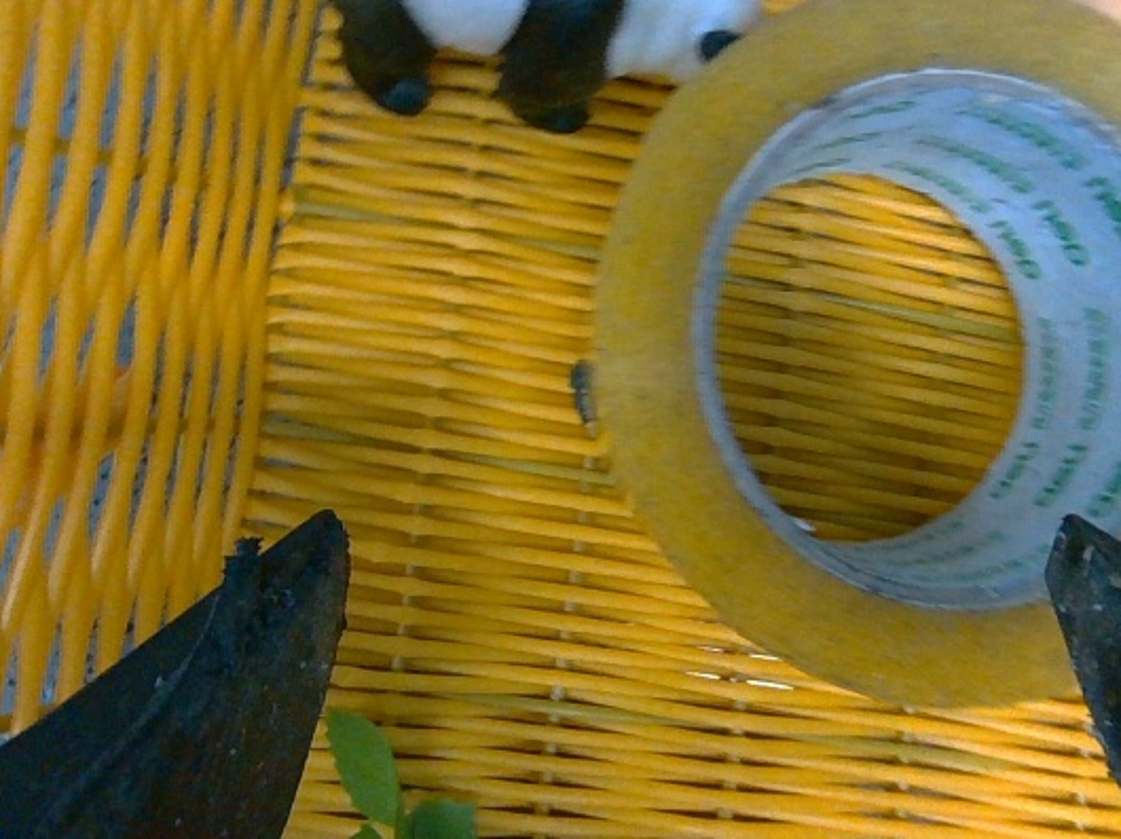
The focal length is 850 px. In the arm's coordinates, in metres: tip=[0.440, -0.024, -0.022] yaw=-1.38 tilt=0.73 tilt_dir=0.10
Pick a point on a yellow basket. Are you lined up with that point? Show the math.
Yellow basket: pixel (246, 303)
Going straight down, the gripper lands at: (676, 547)
Error right in the image ≈ -0.075 m
Error up in the image ≈ 0.043 m
Image right, in the arm's axes = (cos(yaw), sin(yaw)) = (cos(-1.38), sin(-1.38)) = (0.190, -0.982)
Image up, in the arm's axes = (-sin(yaw), cos(yaw)) = (0.982, 0.190)
Move = error right × image right + error up × image up = -0.075 × (0.190, -0.982) + 0.043 × (0.982, 0.190) = (0.028, 0.082) m
Goal = tip + move = (0.440, -0.024) + (0.028, 0.082) = (0.468, 0.058) m
Distance to move = √(0.028² + 0.082²) = 0.087 m
Lined up (within 0.02 m)? 0.087 ≥ 0.02, so no
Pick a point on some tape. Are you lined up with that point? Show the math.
Tape: pixel (993, 98)
Going straight down, the gripper lands at: (676, 547)
Error right in the image ≈ 0.048 m
Error up in the image ≈ 0.070 m
Image right, in the arm's axes = (cos(yaw), sin(yaw)) = (cos(-1.38), sin(-1.38)) = (0.190, -0.982)
Image up, in the arm's axes = (-sin(yaw), cos(yaw)) = (0.982, 0.190)
Move = error right × image right + error up × image up = 0.048 × (0.190, -0.982) + 0.070 × (0.982, 0.190) = (0.078, -0.034) m
Goal = tip + move = (0.440, -0.024) + (0.078, -0.034) = (0.518, -0.058) m
Distance to move = √(0.078² + (-0.034)²) = 0.085 m
Lined up (within 0.02 m)? 0.085 ≥ 0.02, so no
